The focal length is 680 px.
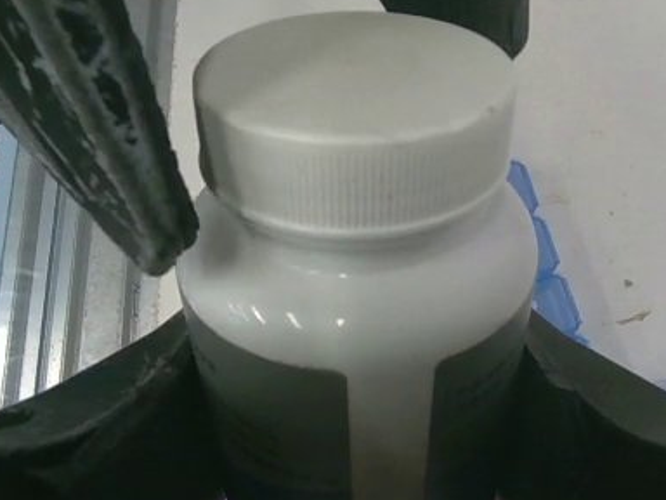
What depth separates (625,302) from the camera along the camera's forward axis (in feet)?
1.023

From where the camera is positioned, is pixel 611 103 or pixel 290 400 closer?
pixel 290 400

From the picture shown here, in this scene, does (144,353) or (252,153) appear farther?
(144,353)

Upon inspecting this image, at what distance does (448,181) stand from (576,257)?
0.268 m

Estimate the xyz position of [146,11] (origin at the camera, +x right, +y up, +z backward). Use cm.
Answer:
(-11.0, 14.1, -39.7)

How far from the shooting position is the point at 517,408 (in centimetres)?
10.3

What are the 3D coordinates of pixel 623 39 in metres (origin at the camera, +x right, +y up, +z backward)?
(0.154, 0.112, -0.344)

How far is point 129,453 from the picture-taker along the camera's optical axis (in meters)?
0.079

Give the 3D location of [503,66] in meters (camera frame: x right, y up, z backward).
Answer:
(0.021, 0.023, -0.081)

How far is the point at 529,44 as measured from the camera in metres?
0.352

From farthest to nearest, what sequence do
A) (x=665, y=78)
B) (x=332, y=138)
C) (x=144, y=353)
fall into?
(x=665, y=78) > (x=144, y=353) > (x=332, y=138)

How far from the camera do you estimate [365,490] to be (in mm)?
99

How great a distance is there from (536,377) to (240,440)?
44mm

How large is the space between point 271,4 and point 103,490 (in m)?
0.352

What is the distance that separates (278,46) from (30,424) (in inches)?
2.17

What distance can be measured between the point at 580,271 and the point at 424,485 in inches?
9.60

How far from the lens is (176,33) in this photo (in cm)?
38.8

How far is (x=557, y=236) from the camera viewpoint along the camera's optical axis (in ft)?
1.065

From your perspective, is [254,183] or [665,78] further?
[665,78]

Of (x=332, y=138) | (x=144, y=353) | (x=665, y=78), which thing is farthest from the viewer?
(x=665, y=78)

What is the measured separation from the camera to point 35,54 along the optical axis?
6.1 centimetres

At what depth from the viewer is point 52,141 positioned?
72 millimetres
